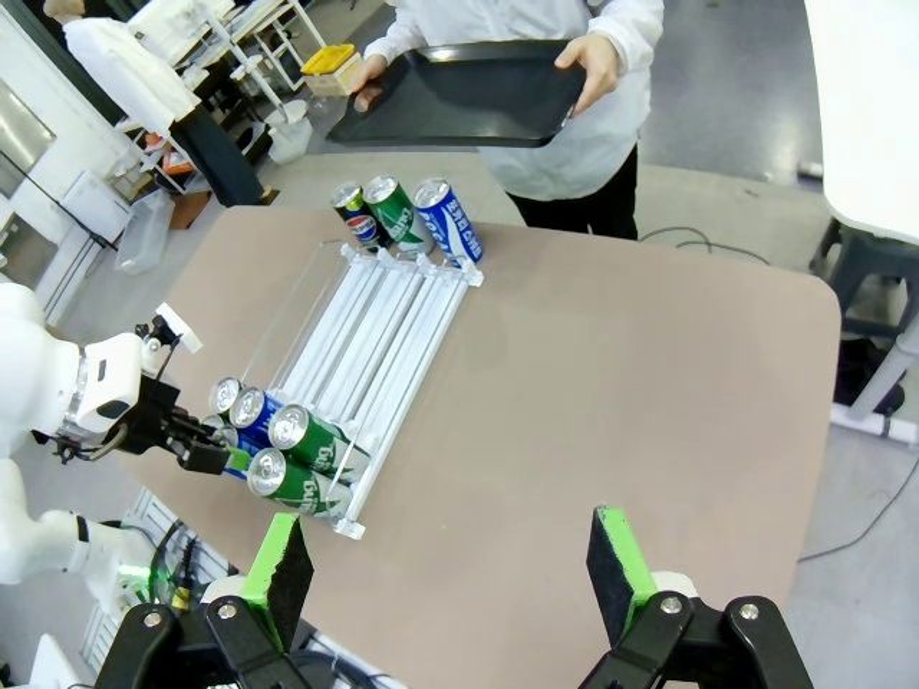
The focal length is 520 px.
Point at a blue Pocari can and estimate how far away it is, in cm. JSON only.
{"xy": [438, 207], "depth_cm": 62.8}
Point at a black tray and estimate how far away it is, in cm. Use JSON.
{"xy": [474, 94], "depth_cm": 59.5}
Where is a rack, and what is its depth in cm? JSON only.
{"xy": [375, 315], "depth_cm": 73.6}
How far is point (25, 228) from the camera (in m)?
2.881
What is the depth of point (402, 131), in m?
0.607
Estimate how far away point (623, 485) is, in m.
0.511
